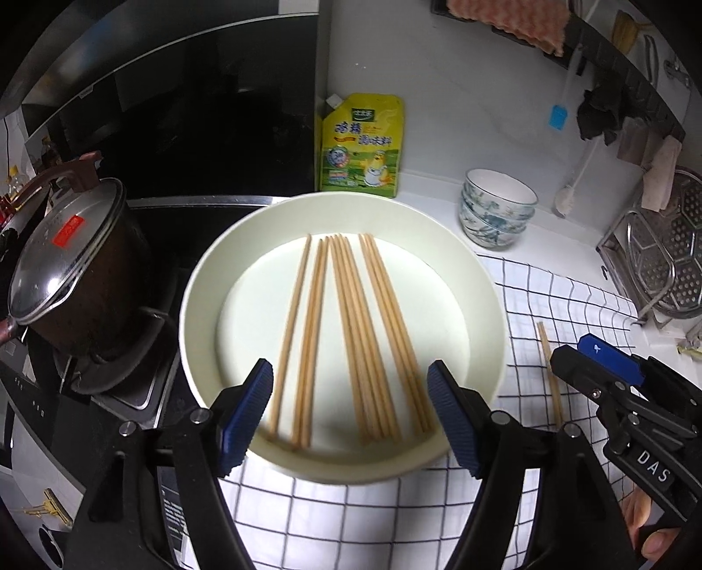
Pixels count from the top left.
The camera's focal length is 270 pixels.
### Tell me the distance from the camera to pixel (141, 299). Report lengths in centimeters. Reply in plain English.
It's about 21.6 cm away.

### Work out how far pixel (162, 340) is from the camera's viewpoint. Report lengths in centimeters. Reply in plain English.
22.3 cm or so.

### Depth comparison between pixel (248, 90) and pixel (295, 427): which is farther? Reply in plain English.
Pixel (248, 90), by depth.

### Quick one: depth of pixel (474, 350) (centimeters)? Reply in plain English.
Depth: 24.6 cm.

